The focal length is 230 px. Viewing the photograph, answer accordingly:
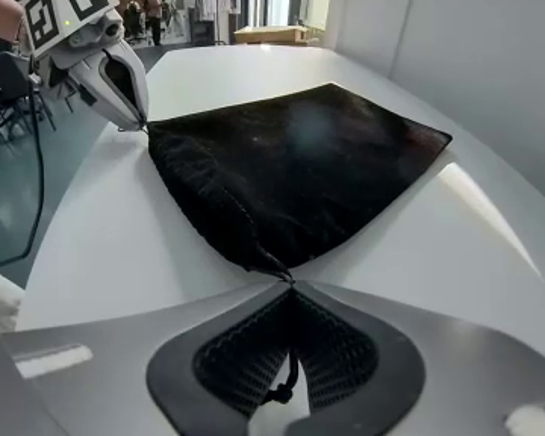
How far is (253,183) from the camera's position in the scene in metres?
0.21

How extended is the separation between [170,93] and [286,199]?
32.8cm

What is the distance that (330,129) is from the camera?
27.7 cm

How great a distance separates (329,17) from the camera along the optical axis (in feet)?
2.16

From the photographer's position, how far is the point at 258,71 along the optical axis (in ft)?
1.47

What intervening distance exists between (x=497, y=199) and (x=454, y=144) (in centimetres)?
12.3

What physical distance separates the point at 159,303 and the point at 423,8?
764 millimetres

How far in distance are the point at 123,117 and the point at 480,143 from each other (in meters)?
0.56

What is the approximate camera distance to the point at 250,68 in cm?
46.3

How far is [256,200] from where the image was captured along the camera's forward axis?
191 mm

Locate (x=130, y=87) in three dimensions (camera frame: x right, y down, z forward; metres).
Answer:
(-0.185, -0.157, 0.235)

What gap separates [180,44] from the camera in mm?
3706

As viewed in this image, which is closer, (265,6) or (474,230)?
(474,230)

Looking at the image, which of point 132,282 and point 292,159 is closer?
point 132,282

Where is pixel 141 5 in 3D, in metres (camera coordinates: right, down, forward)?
(-2.895, -4.222, 3.119)

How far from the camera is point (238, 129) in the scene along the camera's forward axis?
26.5 cm

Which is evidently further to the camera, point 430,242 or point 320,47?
point 320,47

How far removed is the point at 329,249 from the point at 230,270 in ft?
0.24

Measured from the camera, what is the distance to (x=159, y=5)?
3107mm

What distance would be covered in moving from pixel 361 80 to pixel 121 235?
0.56m

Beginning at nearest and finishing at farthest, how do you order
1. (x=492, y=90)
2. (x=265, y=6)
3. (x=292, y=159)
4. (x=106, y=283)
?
1. (x=106, y=283)
2. (x=292, y=159)
3. (x=492, y=90)
4. (x=265, y=6)

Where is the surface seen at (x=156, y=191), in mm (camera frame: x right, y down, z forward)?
(-110, -22, 205)

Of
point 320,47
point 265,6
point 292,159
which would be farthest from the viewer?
point 265,6
